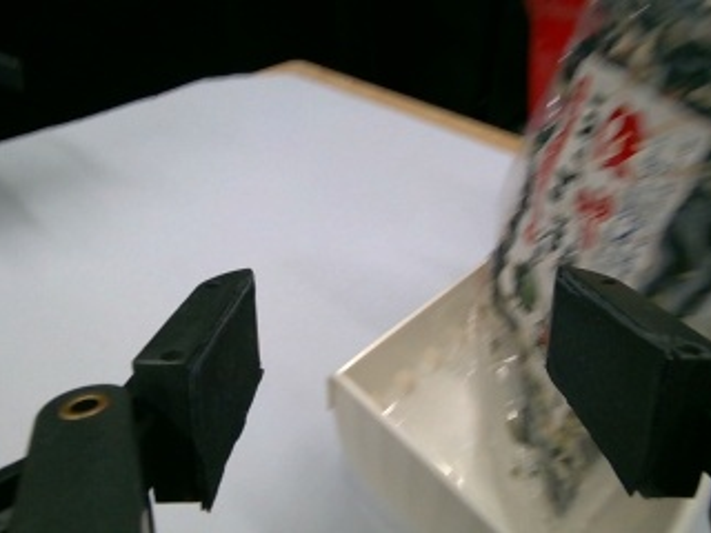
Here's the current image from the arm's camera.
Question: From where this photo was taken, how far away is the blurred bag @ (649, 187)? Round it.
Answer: 16 centimeters

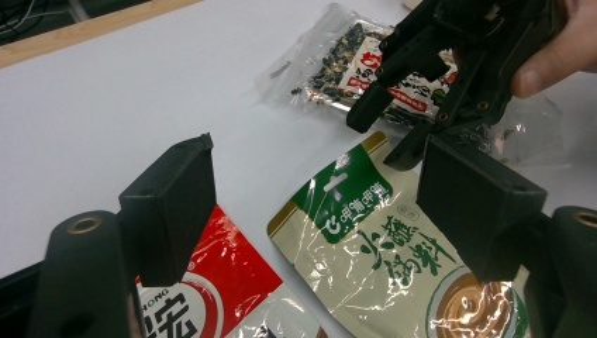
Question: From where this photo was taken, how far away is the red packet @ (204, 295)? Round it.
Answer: 19 centimeters

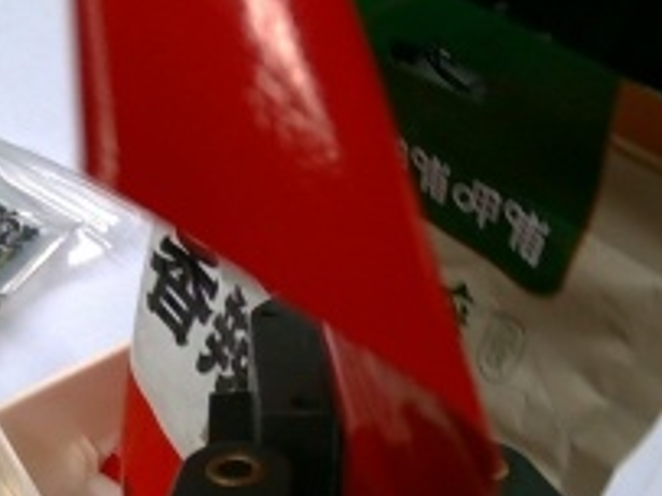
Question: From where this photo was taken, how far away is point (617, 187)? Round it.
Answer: 12 centimeters

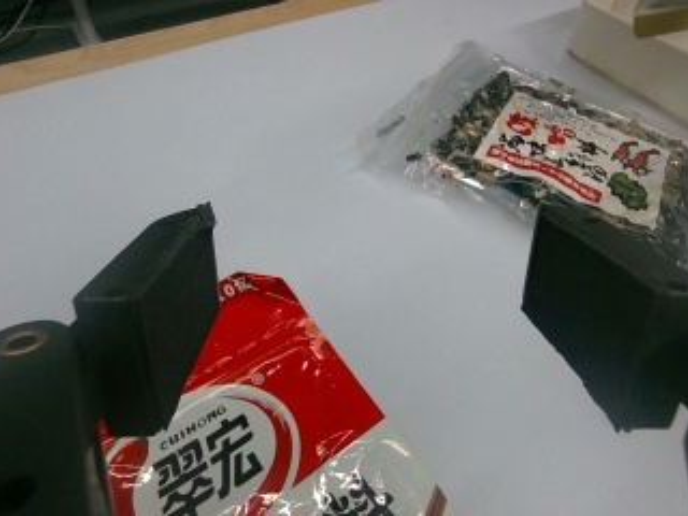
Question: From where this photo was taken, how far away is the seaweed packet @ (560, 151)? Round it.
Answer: 32 centimeters

